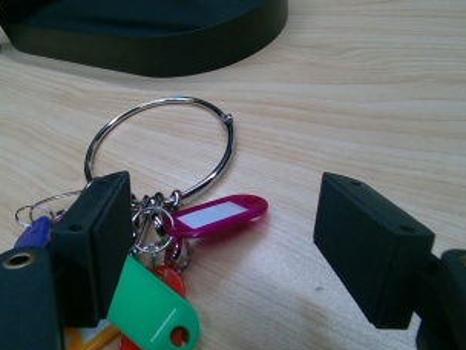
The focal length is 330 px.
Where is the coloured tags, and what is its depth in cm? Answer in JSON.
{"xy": [154, 312], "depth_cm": 11.3}
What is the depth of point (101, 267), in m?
0.071
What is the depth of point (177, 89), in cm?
22.1
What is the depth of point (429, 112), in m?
0.165
